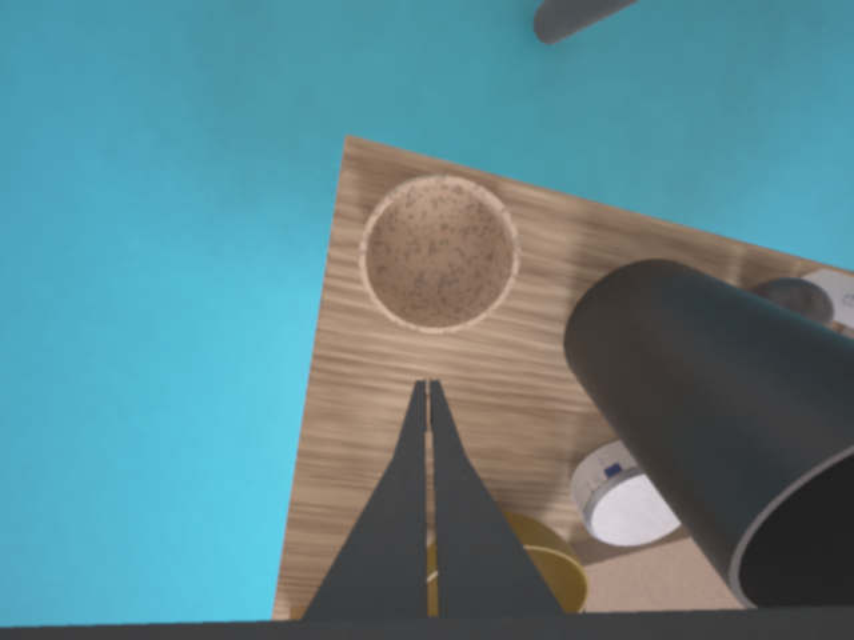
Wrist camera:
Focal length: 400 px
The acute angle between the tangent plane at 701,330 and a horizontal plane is 90 deg.
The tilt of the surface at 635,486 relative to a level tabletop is 0 deg.
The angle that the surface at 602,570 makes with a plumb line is 90 deg.
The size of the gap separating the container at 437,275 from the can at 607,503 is 16.5 cm.
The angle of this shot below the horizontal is 64 deg.
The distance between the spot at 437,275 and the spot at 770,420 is 15.6 cm.
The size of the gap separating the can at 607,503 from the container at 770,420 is 3.9 cm.
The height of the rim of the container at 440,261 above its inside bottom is 2.9 cm.
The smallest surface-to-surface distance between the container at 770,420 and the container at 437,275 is 6.1 cm.
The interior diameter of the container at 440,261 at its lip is 7.2 cm.
